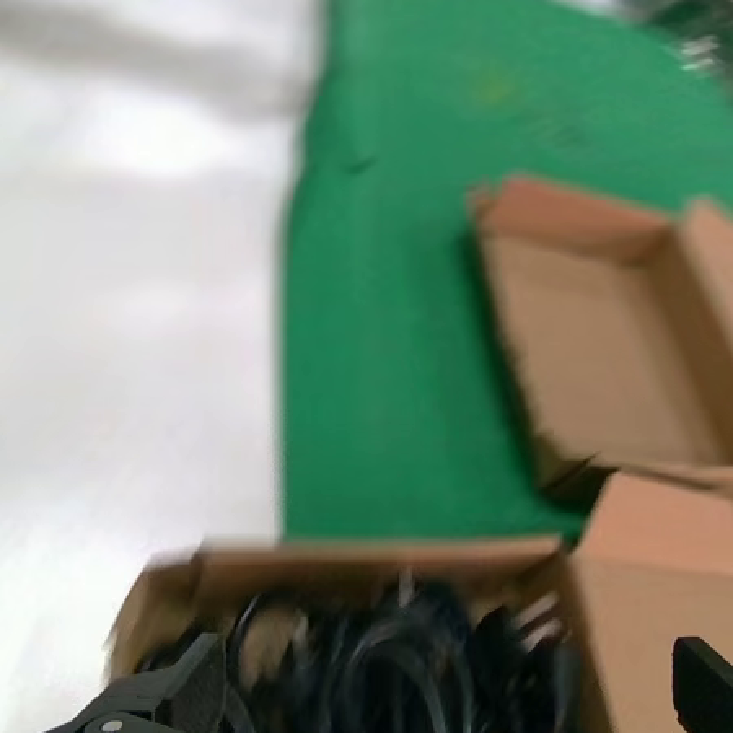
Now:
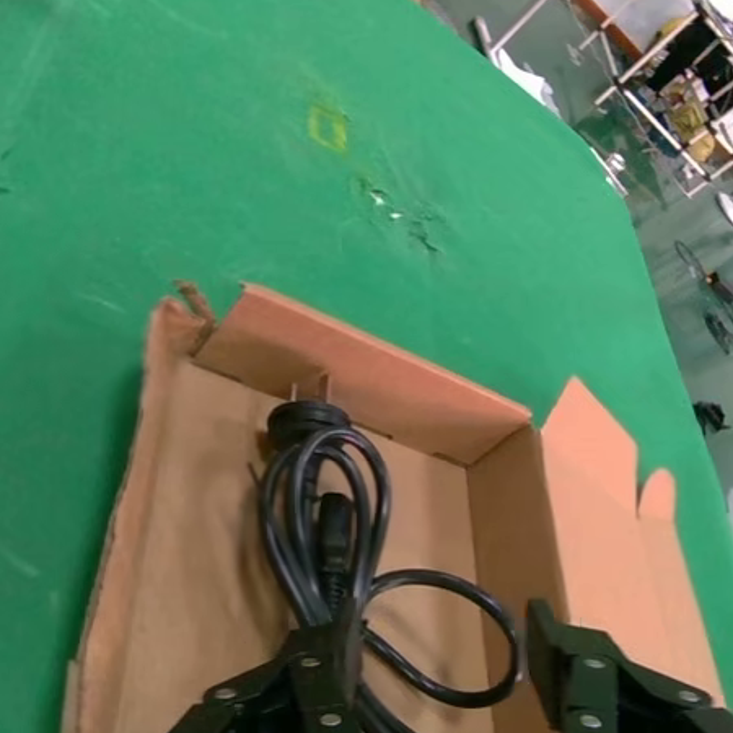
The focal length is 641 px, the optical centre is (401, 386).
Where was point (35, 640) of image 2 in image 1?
[467, 344]
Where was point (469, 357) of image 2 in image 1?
hidden
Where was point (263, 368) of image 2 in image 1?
[514, 223]
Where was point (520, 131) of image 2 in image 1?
[609, 50]
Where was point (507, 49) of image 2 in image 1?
out of view
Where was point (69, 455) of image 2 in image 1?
[445, 275]
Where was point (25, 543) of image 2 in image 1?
[446, 309]
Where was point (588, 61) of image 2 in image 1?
out of view
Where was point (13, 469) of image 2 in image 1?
[428, 282]
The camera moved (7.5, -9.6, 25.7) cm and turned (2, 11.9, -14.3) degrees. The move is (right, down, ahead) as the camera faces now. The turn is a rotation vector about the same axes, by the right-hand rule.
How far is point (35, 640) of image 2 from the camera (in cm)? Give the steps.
In image 1: (467, 344)
Lens distortion: small
Corrected for the turn = (467, 344) rotated by (-2, -11.9, 14.3) degrees = (340, 367)
Parallax in x = 340 - 35 = 305 px
Pixels from centre = 340 - 401 = -61 px
Depth = (focal length × move right - pixels from centre × move ahead) / parallax = (641 × 7.5 - (-61) × 25.7) / 305 = (4807.5 - (-1567.7)) / 305 = 6375.2 / 305 = 20.9 cm
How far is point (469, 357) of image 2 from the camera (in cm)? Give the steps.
In image 1: hidden, so can't triangulate
Estimated depth ≈ 43.5 cm
